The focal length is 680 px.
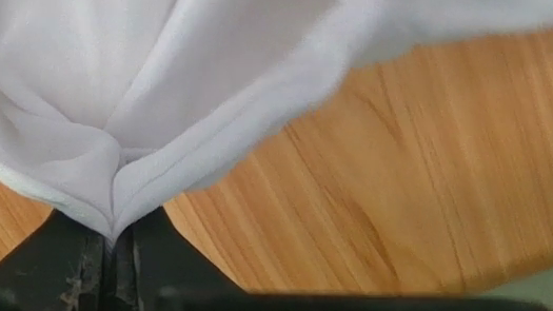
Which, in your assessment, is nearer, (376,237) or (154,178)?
(154,178)

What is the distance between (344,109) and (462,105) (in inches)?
1.67

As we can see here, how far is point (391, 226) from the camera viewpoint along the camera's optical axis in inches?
11.48

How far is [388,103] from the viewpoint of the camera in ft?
0.869

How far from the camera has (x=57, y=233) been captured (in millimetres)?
101

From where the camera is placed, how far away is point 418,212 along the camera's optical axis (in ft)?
0.950

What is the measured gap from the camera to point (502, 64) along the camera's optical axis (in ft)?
0.864

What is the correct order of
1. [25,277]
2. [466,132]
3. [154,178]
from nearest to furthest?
[25,277] < [154,178] < [466,132]

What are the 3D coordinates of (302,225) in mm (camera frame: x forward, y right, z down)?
(286, 9, 28)

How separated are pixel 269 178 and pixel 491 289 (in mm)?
107

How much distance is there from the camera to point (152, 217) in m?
0.113

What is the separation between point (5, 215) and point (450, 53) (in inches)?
7.17

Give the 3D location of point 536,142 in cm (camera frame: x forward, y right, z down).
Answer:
(28.1, 9.4, -0.5)

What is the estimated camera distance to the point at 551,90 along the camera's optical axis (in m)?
0.271

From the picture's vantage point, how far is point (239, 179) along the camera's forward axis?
27.3 centimetres

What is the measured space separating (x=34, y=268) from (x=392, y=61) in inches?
7.48

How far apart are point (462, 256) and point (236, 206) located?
0.095 metres

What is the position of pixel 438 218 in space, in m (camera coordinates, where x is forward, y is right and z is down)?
(0.292, 0.062, 0.024)

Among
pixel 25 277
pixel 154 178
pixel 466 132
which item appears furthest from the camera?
pixel 466 132

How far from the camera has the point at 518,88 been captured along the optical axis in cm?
26.9

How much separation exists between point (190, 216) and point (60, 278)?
19.5cm

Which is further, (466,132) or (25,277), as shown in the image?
(466,132)
